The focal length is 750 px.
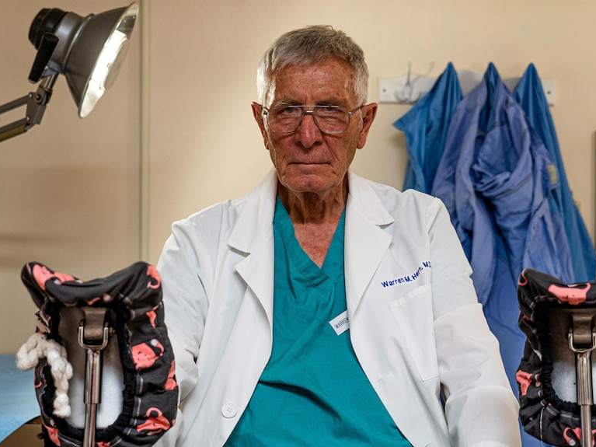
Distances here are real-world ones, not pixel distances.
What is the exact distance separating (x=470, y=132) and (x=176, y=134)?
90 centimetres

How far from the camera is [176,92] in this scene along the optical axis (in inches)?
91.4

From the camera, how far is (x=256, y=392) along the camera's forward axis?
1.34 metres

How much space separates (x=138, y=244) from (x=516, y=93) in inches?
49.7

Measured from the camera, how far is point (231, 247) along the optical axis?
4.82 ft

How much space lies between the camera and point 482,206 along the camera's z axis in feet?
7.15

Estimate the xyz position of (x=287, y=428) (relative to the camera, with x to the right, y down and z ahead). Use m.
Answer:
(-0.02, 0.35, 1.29)

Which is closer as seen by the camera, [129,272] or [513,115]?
[129,272]

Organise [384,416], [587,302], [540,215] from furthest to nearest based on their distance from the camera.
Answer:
1. [540,215]
2. [384,416]
3. [587,302]

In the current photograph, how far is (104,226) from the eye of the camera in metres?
2.31

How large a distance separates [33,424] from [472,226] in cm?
129

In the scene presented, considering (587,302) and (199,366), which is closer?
(587,302)

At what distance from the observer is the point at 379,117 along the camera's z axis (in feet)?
7.74

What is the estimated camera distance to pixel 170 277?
4.62ft

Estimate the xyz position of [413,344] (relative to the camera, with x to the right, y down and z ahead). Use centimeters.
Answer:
(21, 22, 137)

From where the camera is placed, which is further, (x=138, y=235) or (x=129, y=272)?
(x=138, y=235)

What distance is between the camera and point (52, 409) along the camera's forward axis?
99cm

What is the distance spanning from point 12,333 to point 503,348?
147 centimetres

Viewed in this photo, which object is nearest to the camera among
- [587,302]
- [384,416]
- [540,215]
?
[587,302]

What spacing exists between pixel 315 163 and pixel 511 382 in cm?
111

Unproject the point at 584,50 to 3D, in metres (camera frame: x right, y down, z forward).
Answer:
(0.92, -0.55, 2.39)

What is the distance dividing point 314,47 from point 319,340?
55cm

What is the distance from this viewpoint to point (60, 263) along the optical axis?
2.30 m
